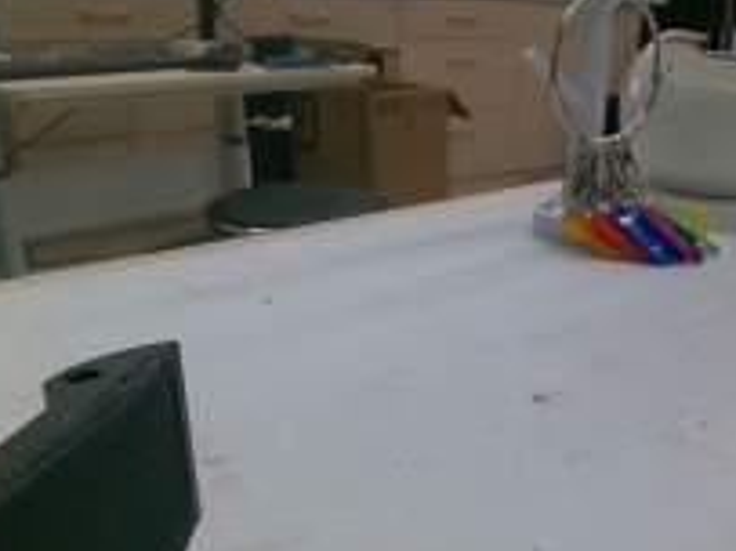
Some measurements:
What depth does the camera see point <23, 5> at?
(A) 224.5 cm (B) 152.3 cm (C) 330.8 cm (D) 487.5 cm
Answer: A
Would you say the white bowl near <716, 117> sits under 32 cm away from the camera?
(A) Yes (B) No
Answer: B
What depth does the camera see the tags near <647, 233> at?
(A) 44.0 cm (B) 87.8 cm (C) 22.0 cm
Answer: A
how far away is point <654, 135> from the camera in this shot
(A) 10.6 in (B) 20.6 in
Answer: B
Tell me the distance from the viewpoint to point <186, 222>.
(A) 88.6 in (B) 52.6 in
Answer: A
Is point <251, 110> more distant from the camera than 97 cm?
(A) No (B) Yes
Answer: B
